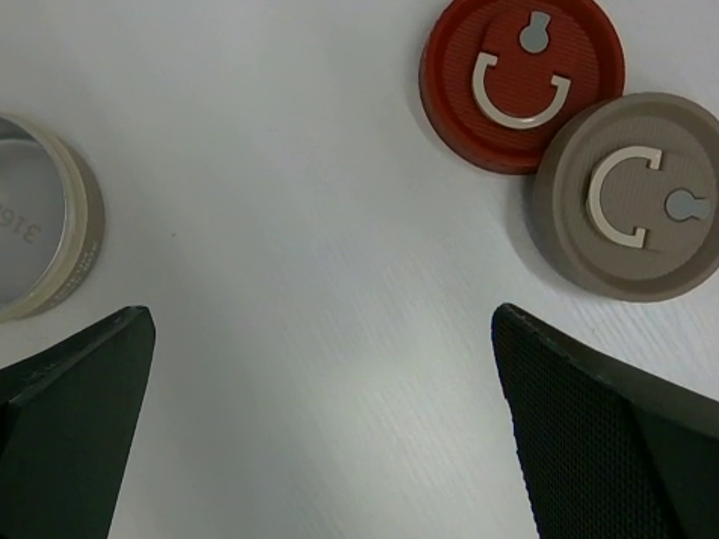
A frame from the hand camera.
If the image were rotated a full 360 degrees, which side would the red lid near <524, 52> be on, left or right? Format: JSON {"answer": "right"}
If I poke the right side of the taupe lid near <639, 187>, as seen in the image, does it move closer to the red lid near <524, 52>? Format: JSON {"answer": "yes"}
